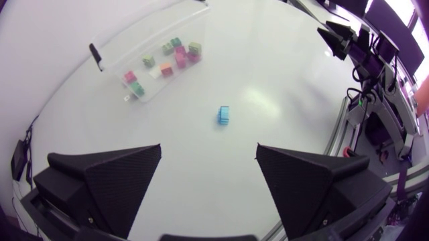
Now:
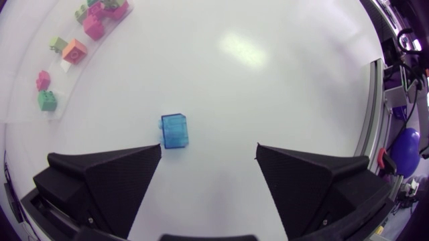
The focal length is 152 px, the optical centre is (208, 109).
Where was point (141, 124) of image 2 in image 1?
[202, 112]
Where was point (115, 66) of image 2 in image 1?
[190, 85]
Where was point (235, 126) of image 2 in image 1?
[246, 119]
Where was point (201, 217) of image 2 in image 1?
[224, 165]
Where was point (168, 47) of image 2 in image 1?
[219, 82]
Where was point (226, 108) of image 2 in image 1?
[243, 111]
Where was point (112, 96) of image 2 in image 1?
[188, 98]
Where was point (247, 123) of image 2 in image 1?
[251, 119]
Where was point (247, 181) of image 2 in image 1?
[250, 146]
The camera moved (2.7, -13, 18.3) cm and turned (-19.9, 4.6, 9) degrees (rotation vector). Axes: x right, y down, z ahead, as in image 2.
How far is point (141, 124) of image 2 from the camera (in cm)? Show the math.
Match in image 1: (202, 112)
Lens distortion: too large to triangulate
Depth by eye ≈ 16.3 cm
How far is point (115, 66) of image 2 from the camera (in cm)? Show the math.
Match in image 1: (190, 85)
Lens distortion: too large to triangulate
Depth by eye ≈ 17.1 cm
